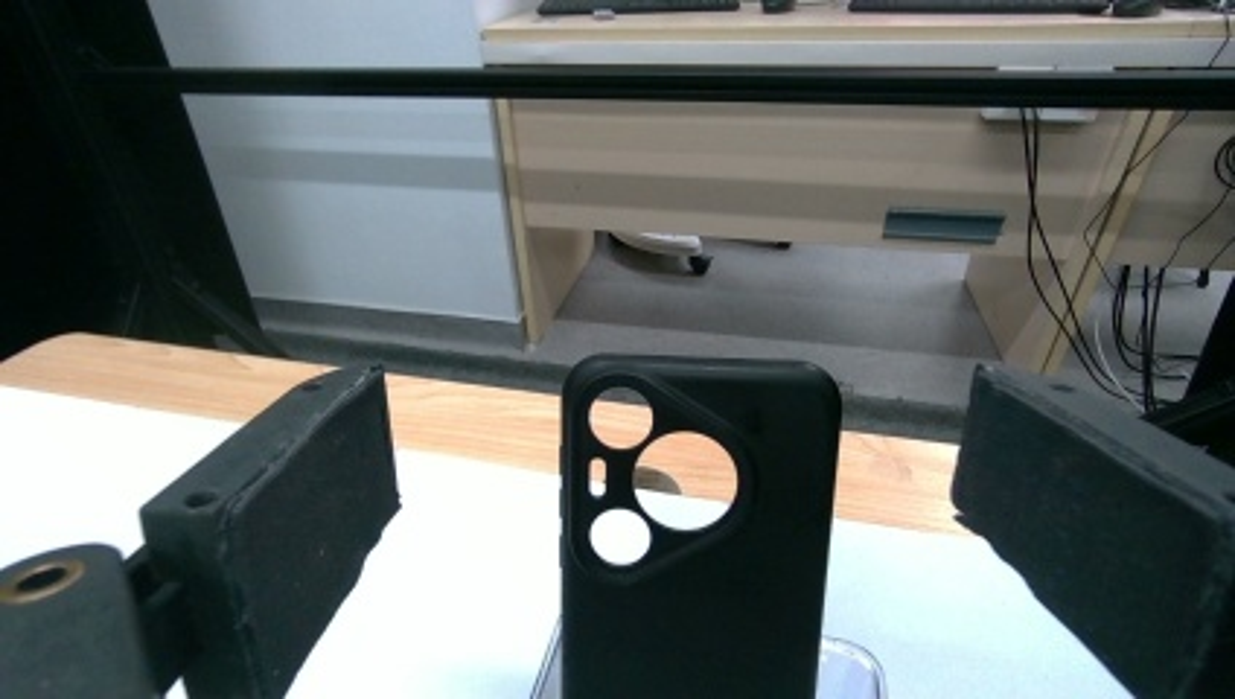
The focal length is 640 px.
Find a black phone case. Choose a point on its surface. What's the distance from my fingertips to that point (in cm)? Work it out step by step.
Where the fingertips would meet: at (665, 386), depth: about 11.2 cm
Black phone case: at (691, 621), depth: about 18.3 cm
Ahead = object depth - fingertip depth = 18.3 - 11.2 = 7.1 cm
Right of the fingertips: about 1.3 cm
Down from the fingertips: about 7.2 cm
Distance = sqrt(ahead^2 + right^2 + down^2) = sqrt(7.1^2 + 1.3^2 + 7.2^2) = 10.2 cm
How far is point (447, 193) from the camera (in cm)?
143.4
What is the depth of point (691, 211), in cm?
135.9
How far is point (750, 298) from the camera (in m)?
1.82
